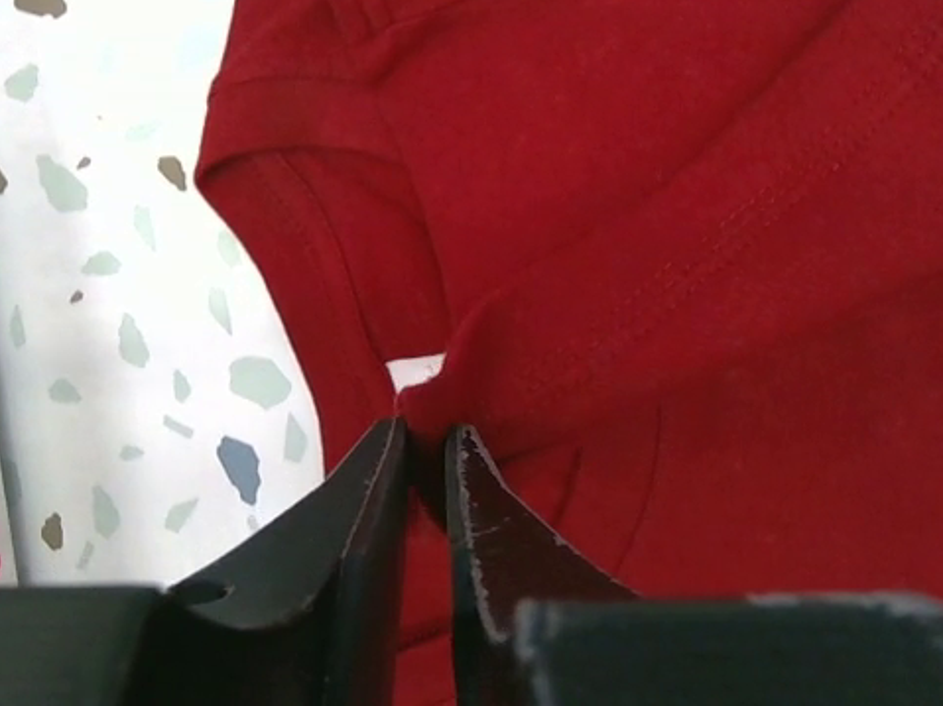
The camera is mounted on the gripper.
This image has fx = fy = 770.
gripper lateral delta to the red cloth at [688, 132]: right 0.064 m
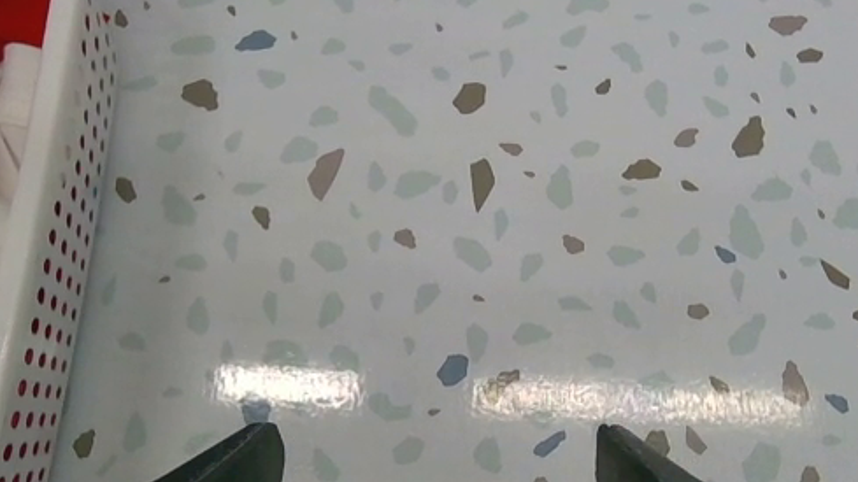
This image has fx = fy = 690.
gripper lateral delta to the basket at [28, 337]: left 0.151 m
